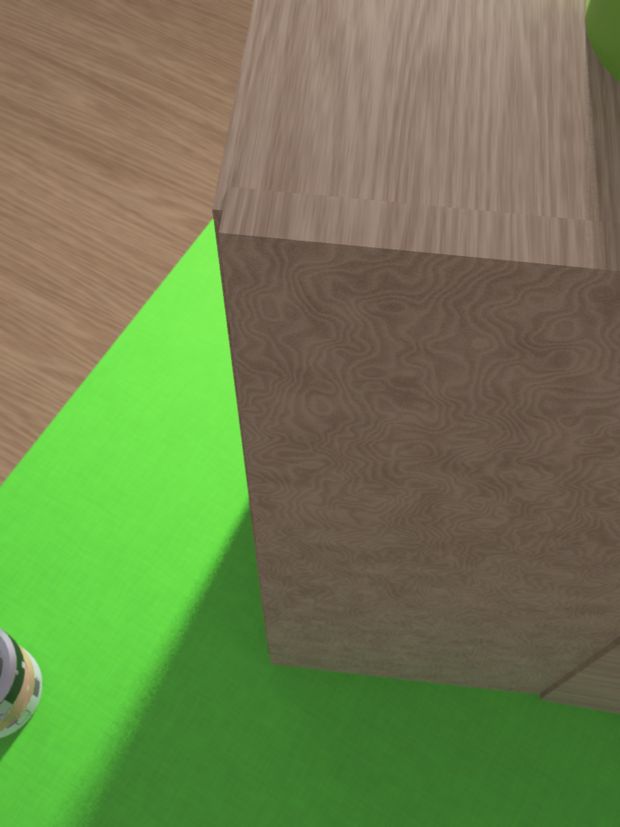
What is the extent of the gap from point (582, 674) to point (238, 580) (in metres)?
0.330

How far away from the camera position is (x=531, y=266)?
0.266m

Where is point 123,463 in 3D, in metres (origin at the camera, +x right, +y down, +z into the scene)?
(-0.192, 0.052, 0.922)

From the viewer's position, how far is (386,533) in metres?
0.484

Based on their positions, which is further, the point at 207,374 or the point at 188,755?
the point at 207,374

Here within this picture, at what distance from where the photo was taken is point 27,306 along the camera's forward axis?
179.5 cm

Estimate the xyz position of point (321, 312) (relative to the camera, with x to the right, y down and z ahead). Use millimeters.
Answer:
(4, -34, 299)

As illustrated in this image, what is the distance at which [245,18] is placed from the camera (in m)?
2.186

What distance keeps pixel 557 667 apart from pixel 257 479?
0.401 m

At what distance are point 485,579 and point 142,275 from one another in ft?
4.675

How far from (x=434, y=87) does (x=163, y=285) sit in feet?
2.487

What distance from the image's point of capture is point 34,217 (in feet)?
6.225

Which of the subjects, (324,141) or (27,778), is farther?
(27,778)

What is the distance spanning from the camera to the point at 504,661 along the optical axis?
2.367 ft

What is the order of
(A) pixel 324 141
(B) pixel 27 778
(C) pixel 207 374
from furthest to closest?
(C) pixel 207 374 → (B) pixel 27 778 → (A) pixel 324 141

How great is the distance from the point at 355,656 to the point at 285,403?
0.459 meters

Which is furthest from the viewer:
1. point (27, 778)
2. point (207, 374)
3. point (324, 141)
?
point (207, 374)

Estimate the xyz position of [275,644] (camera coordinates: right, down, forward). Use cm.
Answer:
(-2.9, 19.5, 75.4)

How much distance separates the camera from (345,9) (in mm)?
313

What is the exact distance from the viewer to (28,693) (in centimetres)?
78.5

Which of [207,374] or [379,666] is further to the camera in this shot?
[207,374]

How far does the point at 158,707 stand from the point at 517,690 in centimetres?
32.8

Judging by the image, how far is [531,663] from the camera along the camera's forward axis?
2.350ft
